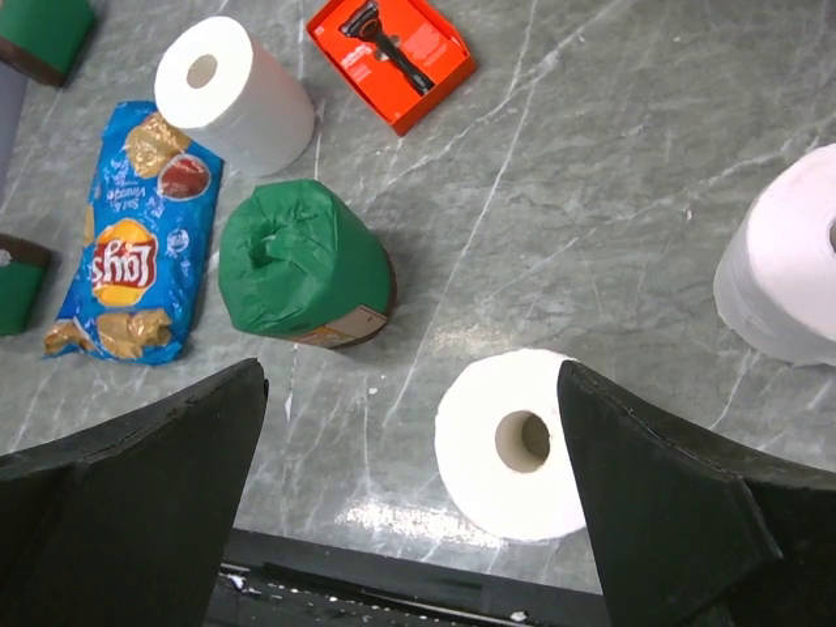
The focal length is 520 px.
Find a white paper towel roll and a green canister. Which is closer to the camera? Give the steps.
White paper towel roll: at (222, 90), depth ≈ 44.1 cm
Green canister: at (306, 277), depth ≈ 35.9 cm
Depths: 35.9 < 44.1
Closer: green canister
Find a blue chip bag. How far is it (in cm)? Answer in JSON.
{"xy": [128, 303], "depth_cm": 53.0}
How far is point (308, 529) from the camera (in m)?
0.446
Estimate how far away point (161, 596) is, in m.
0.094
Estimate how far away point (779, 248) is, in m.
0.273
